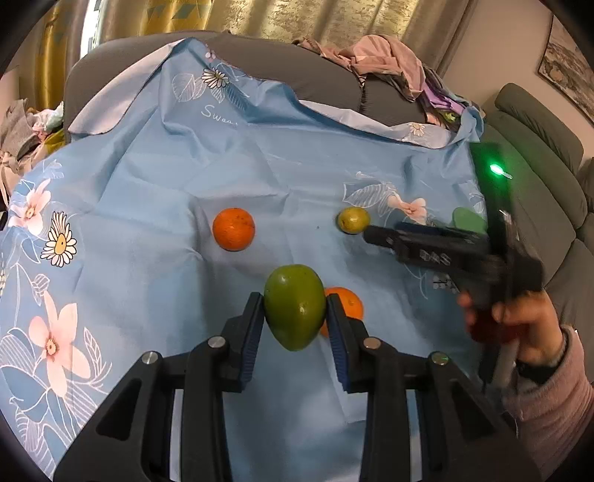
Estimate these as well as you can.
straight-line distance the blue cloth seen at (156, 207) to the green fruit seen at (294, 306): 7.0 inches
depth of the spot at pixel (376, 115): 22.0 inches
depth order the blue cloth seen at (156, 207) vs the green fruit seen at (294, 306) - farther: The blue cloth
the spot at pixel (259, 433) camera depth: 4.7 inches
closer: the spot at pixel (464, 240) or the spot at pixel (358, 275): The spot at pixel (464, 240)
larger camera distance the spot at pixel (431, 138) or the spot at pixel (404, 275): The spot at pixel (431, 138)
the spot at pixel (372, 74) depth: 20.2 inches
